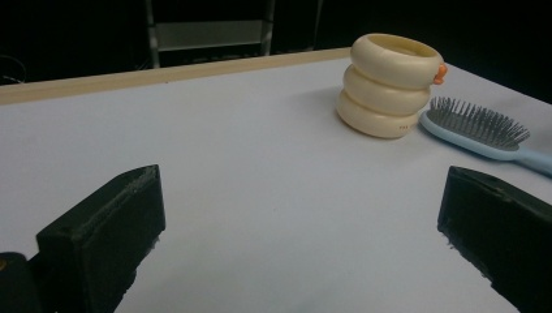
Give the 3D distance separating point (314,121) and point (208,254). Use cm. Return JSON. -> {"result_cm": 21.3}
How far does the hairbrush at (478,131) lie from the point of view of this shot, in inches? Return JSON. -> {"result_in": 13.4}
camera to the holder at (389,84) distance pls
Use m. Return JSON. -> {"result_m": 0.296}
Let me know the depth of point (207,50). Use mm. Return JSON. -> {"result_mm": 1736}
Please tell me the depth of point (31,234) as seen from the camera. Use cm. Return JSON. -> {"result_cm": 18.5}
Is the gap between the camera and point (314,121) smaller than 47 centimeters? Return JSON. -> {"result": true}
